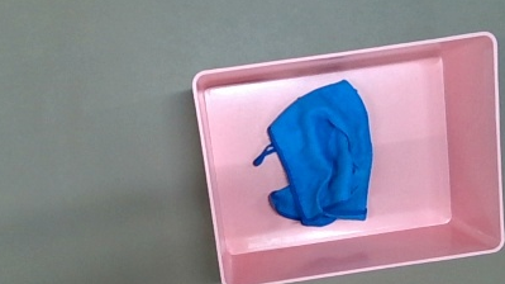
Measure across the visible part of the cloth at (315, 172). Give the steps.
True size ≈ 15.9 cm
Edge pixels: (304, 95), (323, 224)
Apparent size = sqrt((323 - 304)^2 + (224 - 95)^2) = 130 px
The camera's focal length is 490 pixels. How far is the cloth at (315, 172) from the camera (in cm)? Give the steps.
Depth = focal length * true size / apparent size = 490 * 15.9 / 130 = 59.9 cm
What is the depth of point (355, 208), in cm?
60.6
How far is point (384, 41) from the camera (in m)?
0.594
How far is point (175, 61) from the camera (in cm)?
59.2
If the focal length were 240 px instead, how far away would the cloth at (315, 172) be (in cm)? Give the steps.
Depth = focal length * true size / apparent size = 240 * 15.9 / 130 = 29.4 cm
